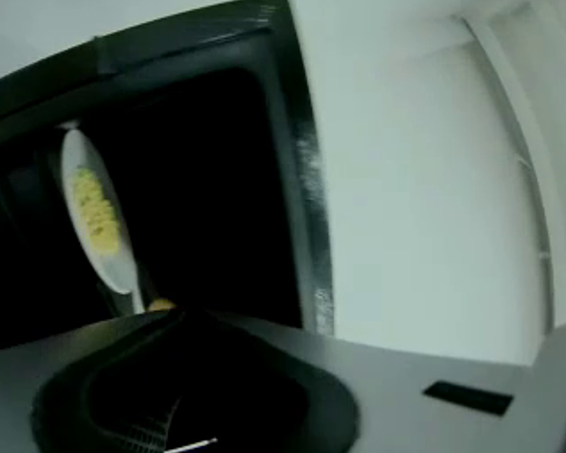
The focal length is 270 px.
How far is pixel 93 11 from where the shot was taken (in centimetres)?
35.1

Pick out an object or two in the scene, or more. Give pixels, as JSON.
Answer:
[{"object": "yellow plate", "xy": [91, 214]}]

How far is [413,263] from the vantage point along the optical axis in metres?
1.171

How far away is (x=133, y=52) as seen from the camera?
9.7 cm

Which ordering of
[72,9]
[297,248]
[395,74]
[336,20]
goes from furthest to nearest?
[395,74]
[336,20]
[72,9]
[297,248]

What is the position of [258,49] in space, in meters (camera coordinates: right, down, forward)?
(-0.008, -0.095, 0.127)

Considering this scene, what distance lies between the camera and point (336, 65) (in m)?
0.788

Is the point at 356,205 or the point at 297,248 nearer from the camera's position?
the point at 297,248

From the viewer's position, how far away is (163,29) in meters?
0.098

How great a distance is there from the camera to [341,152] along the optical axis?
3.086 feet

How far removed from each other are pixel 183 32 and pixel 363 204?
98.6cm

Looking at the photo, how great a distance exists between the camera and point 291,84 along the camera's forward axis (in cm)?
14.6

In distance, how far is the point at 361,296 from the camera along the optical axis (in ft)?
3.539

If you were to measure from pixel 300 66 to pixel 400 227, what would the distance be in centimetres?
109.4

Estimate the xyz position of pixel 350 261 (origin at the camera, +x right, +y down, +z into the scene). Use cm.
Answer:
(24.9, 12.8, 104.8)

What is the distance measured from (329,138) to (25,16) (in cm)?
92.4

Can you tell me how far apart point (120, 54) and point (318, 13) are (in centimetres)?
86.1

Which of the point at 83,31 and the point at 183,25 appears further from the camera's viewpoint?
the point at 83,31
